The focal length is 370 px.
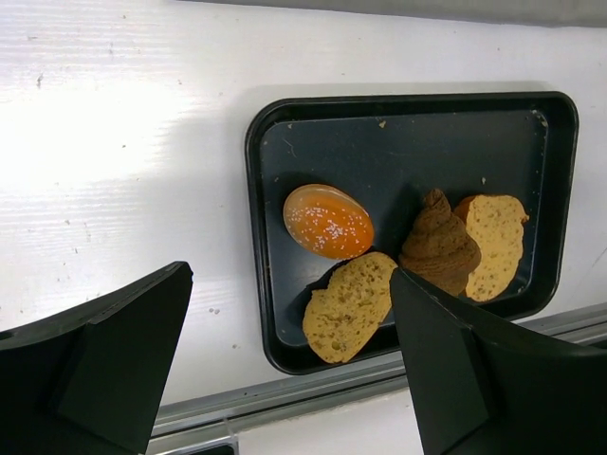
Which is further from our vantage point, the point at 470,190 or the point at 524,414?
the point at 470,190

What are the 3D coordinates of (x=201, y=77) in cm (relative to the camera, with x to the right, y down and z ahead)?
(-7.6, -11.5, 27.6)

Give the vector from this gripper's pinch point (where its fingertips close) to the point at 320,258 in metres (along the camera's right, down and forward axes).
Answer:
(0.021, 0.008, 0.192)

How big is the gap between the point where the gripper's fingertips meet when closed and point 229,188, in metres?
0.169

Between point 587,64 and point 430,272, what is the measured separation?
28.3cm

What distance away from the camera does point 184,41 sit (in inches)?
10.53

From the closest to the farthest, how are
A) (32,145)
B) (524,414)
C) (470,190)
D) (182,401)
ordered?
(524,414), (32,145), (182,401), (470,190)

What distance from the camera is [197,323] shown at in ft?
1.049

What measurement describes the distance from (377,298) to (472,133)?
188mm

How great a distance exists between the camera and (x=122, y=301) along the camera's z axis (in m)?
0.100

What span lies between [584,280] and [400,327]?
46.4cm

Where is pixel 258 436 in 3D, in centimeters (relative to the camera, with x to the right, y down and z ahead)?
(-4.4, 19.9, 35.8)

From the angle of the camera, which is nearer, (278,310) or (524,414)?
(524,414)

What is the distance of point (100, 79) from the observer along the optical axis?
0.841 ft

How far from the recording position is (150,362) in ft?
0.371

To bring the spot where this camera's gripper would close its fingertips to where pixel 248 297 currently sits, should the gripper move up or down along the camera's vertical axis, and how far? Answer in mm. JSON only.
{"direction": "down", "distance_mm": 42}

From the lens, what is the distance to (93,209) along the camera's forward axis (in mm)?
274

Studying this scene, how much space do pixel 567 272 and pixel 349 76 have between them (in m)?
0.370

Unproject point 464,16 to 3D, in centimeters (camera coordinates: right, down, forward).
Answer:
(14.2, -19.0, 32.7)

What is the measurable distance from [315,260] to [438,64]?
0.209 m

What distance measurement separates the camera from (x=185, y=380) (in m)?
0.329

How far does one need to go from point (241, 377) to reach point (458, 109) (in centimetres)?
32.3

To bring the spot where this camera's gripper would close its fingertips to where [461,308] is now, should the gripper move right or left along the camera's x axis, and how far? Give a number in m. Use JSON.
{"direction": "right", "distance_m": 0.048}

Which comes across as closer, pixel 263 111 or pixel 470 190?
pixel 263 111

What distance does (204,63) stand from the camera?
0.901 ft

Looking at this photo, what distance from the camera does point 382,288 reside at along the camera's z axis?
0.338 m

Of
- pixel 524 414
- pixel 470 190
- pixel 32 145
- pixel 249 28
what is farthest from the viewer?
pixel 470 190
